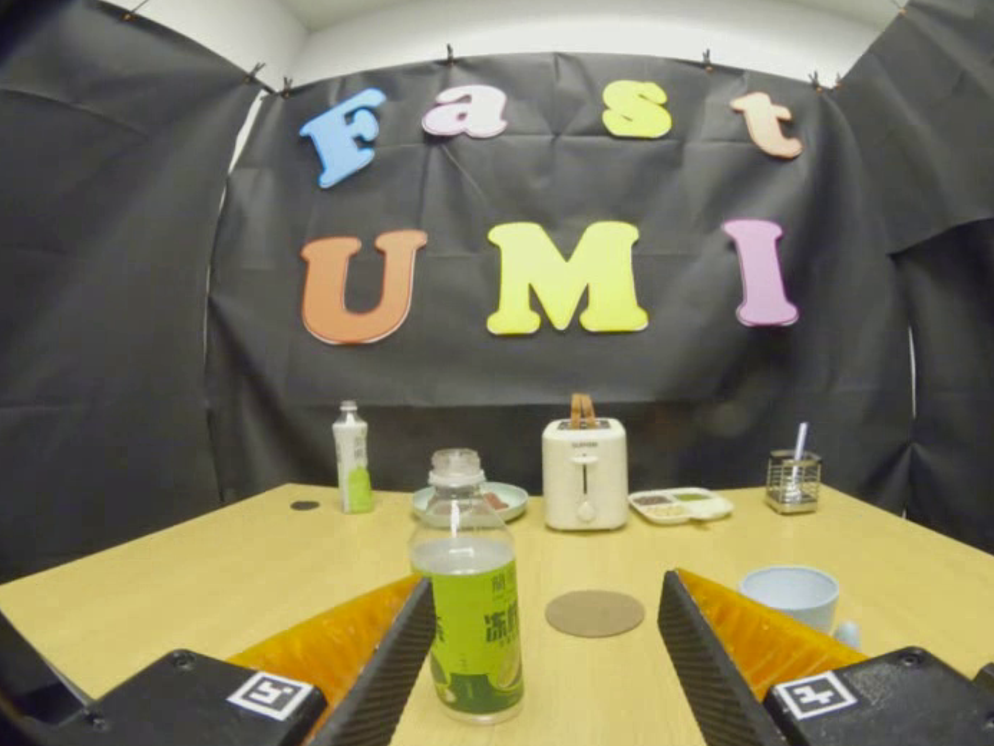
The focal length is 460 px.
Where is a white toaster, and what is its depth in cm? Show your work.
Pixel: (584, 472)
Edge pixels: (542, 473), (626, 473)
Size in pixels = 626 - 542 = 84 px
Actual size: about 12.1 cm
Depth = focal length * actual size / size in pixels = 460 * 12.1 / 84 = 66.3 cm
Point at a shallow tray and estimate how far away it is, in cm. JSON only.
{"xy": [679, 504], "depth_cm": 72.9}
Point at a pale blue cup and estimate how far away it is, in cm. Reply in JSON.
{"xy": [792, 591], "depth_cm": 28.8}
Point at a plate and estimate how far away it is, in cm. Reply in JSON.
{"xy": [505, 495], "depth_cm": 81.4}
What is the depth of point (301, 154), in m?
0.87
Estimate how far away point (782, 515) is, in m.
0.67
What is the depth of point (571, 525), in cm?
65.2
